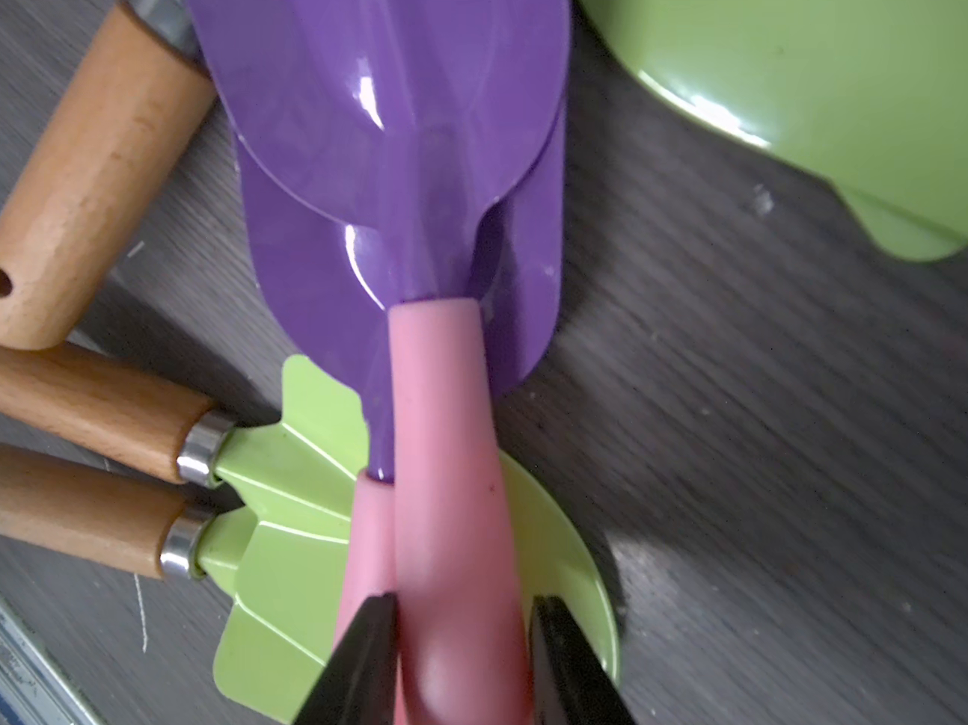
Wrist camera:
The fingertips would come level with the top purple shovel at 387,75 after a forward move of 35 mm.
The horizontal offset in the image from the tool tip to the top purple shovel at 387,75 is 16 mm left.
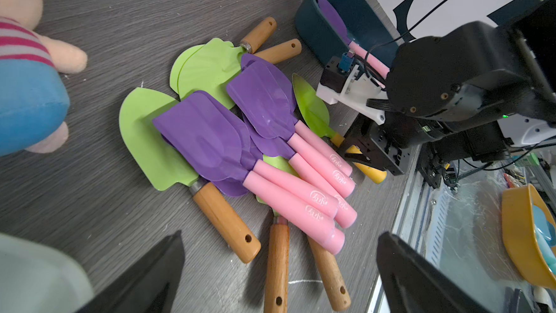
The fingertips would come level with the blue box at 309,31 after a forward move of 322 mm.
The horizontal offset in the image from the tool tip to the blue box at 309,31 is 56 mm right.
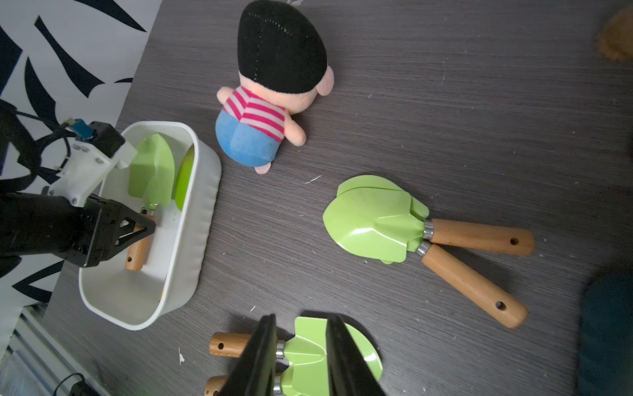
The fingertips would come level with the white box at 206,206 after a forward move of 205 mm.
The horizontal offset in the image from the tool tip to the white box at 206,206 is 139 mm left.
